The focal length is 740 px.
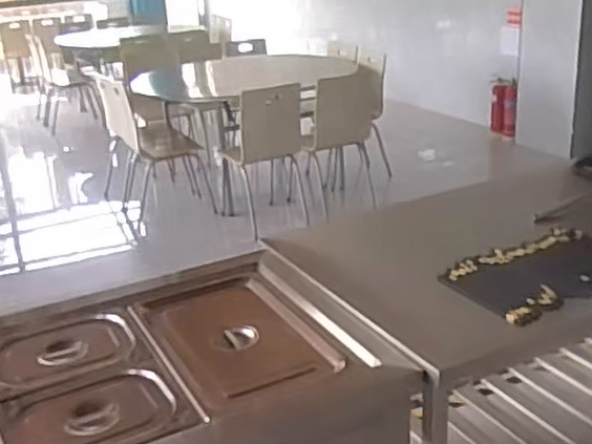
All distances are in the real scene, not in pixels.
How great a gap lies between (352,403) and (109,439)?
0.472m

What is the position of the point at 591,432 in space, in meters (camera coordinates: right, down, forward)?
(0.835, 0.596, 2.105)

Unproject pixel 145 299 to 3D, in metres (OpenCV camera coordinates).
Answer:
(-0.360, 0.186, 1.771)

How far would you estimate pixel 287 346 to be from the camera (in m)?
1.558

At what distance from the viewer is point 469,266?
173.7cm

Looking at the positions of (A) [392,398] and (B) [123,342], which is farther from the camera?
(B) [123,342]

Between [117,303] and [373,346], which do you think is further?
[117,303]

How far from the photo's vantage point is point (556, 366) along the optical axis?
2.492m

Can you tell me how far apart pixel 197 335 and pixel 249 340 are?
0.126 metres

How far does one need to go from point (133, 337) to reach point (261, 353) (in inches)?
11.42

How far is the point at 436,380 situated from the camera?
1382 millimetres

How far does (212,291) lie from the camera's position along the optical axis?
1.788 metres

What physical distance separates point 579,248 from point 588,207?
1.842ft

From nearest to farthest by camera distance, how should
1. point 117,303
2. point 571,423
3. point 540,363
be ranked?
point 117,303 < point 571,423 < point 540,363

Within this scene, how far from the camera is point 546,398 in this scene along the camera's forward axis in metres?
2.299

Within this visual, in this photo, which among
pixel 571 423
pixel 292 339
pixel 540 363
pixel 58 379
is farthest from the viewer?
pixel 540 363

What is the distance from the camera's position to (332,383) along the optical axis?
4.845 ft

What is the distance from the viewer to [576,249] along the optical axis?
5.886ft

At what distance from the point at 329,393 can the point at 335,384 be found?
2.3 cm

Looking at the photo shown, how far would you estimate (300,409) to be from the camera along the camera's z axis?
4.919 ft

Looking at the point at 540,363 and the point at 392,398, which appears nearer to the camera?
the point at 392,398

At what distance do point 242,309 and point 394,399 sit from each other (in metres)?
0.430

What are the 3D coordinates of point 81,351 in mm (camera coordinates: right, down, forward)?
(-451, 272, 1559)
